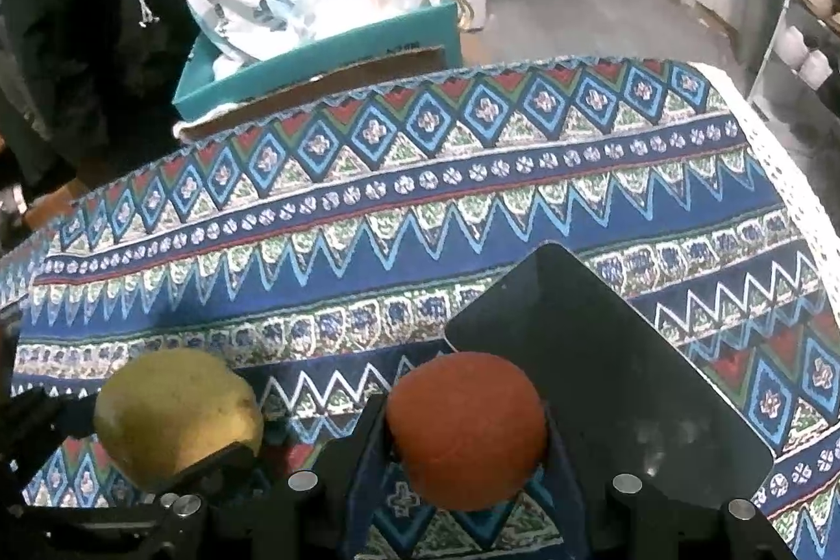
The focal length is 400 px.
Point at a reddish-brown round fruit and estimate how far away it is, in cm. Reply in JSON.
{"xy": [465, 418], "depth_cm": 9.5}
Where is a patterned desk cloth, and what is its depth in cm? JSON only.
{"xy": [313, 245], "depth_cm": 21.4}
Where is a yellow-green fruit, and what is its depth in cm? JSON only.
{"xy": [169, 409], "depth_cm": 12.0}
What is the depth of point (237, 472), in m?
0.128
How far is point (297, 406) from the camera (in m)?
0.180
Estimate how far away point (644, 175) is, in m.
0.209
